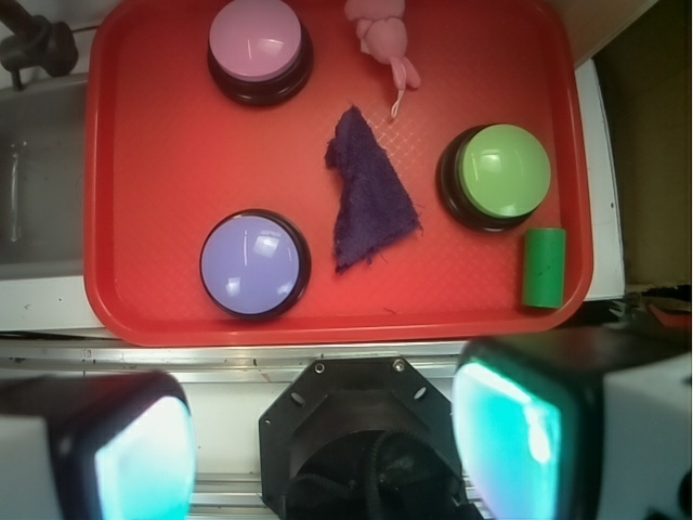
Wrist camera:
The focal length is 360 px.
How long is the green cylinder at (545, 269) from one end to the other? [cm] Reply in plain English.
The overall length of the green cylinder at (545, 269) works out to 6.3 cm.
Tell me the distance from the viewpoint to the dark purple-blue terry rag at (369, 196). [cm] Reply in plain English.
Seen from the camera, the dark purple-blue terry rag at (369, 196) lies at a depth of 27.0 cm.
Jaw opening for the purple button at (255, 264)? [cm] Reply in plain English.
In reality, the purple button at (255, 264) is 8.1 cm wide.
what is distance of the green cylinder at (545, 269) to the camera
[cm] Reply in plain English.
Along the camera's viewing axis, the green cylinder at (545, 269) is 27.4 cm out.
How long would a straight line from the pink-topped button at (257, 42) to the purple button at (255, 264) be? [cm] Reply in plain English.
The distance from the pink-topped button at (257, 42) to the purple button at (255, 264) is 16.9 cm.
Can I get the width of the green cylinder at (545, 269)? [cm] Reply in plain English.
The green cylinder at (545, 269) measures 3.1 cm across.
